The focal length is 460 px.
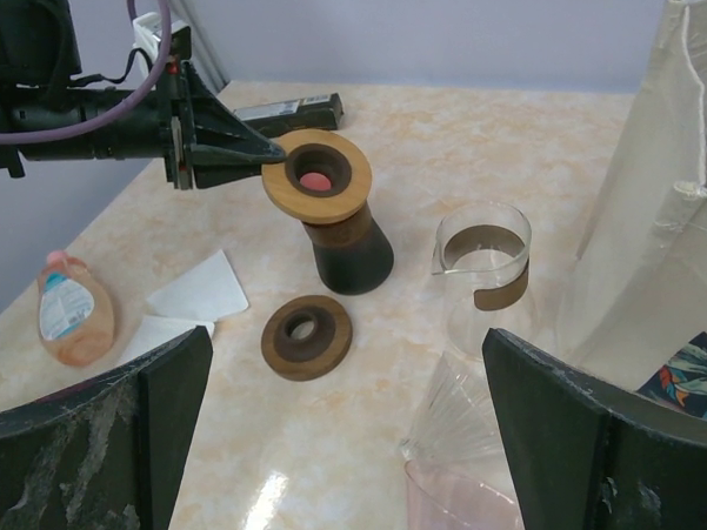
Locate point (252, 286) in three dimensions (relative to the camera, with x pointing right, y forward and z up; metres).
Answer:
(-0.125, 0.571, -0.026)

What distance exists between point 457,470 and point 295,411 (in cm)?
16.2

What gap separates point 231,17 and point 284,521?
82.7 cm

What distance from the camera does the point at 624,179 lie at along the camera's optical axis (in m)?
0.335

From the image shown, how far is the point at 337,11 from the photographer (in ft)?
2.420

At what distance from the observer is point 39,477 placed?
6.7cm

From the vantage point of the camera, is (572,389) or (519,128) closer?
(572,389)

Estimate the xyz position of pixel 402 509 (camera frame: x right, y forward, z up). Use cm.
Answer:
(4.0, 36.9, -20.0)

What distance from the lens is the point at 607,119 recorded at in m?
0.590

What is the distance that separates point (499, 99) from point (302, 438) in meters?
0.544

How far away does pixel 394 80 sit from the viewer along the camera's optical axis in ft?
2.594

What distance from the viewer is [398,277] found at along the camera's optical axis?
1.704 feet

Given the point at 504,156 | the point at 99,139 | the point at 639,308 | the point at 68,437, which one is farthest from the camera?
the point at 504,156

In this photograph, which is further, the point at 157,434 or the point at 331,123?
the point at 331,123

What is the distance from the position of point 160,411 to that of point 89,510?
30 mm

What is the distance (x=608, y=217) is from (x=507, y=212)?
8.0 centimetres

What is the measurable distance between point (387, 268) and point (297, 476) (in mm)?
233

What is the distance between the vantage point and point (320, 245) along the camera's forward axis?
1.552ft

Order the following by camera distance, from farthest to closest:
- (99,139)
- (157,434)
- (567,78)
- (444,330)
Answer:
1. (567,78)
2. (444,330)
3. (99,139)
4. (157,434)

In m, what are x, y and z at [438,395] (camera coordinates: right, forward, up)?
(0.078, 0.419, -0.120)

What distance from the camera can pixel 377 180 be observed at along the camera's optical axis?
0.634 meters

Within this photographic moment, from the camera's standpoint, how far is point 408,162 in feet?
2.101

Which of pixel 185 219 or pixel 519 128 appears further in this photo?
pixel 185 219
